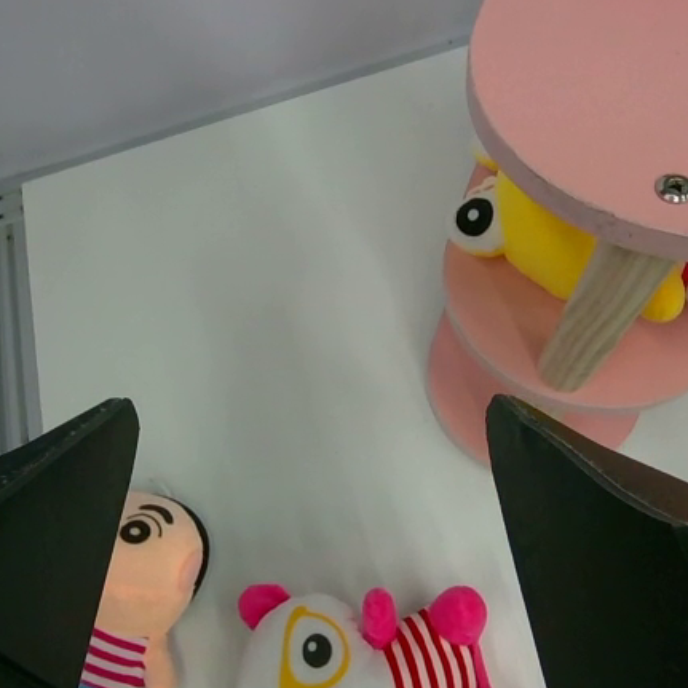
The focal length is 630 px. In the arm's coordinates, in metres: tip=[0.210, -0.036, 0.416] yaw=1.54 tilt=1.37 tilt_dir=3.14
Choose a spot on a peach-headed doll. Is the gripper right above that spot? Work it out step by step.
Peach-headed doll: pixel (160, 551)
Going straight down, the gripper lands at: (379, 592)
Offset right in the picture ~ -0.154 m
Offset up in the picture ~ 0.019 m
Picture right, in the arm's axes = (cos(yaw), sin(yaw)) = (cos(1.54), sin(1.54)) = (0.031, 1.000)
Picture up, in the arm's axes = (-sin(yaw), cos(yaw)) = (-1.000, 0.031)
Move = offset right * picture right + offset up * picture up = -0.154 * (0.031, 1.000) + 0.019 * (-1.000, 0.031) = (-0.024, -0.153) m
New position = tip + move = (0.210, -0.036) + (-0.024, -0.153) = (0.186, -0.189) m
Distance to move = sqrt((-0.024)**2 + (-0.153)**2) = 0.155 m
Lined up (within 0.02 m)? 0.155 >= 0.02, so no
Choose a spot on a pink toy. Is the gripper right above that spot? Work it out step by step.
Pink toy: pixel (316, 660)
Going straight down, the gripper lands at: (379, 592)
Offset right in the picture ~ -0.039 m
Offset up in the picture ~ -0.050 m
Picture right, in the arm's axes = (cos(yaw), sin(yaw)) = (cos(1.54), sin(1.54)) = (0.031, 1.000)
Picture up, in the arm's axes = (-sin(yaw), cos(yaw)) = (-1.000, 0.031)
Move = offset right * picture right + offset up * picture up = -0.039 * (0.031, 1.000) + (-0.050) * (-1.000, 0.031) = (0.049, -0.041) m
New position = tip + move = (0.210, -0.036) + (0.049, -0.041) = (0.259, -0.077) m
Distance to move = sqrt(0.049**2 + (-0.041)**2) = 0.064 m
Lined up (within 0.02 m)? 0.064 >= 0.02, so no
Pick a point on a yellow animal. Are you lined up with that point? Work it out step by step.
Yellow animal: pixel (497, 221)
Going straight down, the gripper lands at: (379, 592)
Offset right in the picture ~ 0.087 m
Offset up in the picture ~ 0.175 m
Picture right, in the arm's axes = (cos(yaw), sin(yaw)) = (cos(1.54), sin(1.54)) = (0.031, 1.000)
Picture up, in the arm's axes = (-sin(yaw), cos(yaw)) = (-1.000, 0.031)
Move = offset right * picture right + offset up * picture up = 0.087 * (0.031, 1.000) + 0.175 * (-1.000, 0.031) = (-0.172, 0.092) m
New position = tip + move = (0.210, -0.036) + (-0.172, 0.092) = (0.038, 0.056) m
Distance to move = sqrt((-0.172)**2 + 0.092**2) = 0.195 m
Lined up (within 0.02 m)? 0.195 >= 0.02, so no
